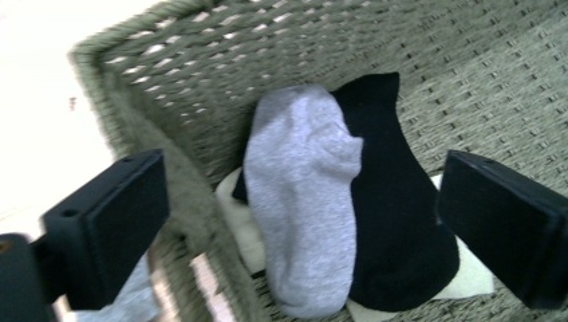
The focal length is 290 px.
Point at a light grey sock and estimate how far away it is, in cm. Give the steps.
Pixel: (302, 157)
Edge pixels: (248, 197), (351, 204)
Size in the image = sqrt((351 - 248)^2 + (204 - 197)^2) = 103 px
Real size ≈ 6.2 cm
Distance = focal length * real size / size in the image = 290 * 6.2 / 103 = 17.5 cm
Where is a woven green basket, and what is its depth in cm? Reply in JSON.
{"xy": [178, 70], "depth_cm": 14.8}
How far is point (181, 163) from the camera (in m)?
0.16
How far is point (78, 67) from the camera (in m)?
0.11
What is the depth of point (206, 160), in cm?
21.6
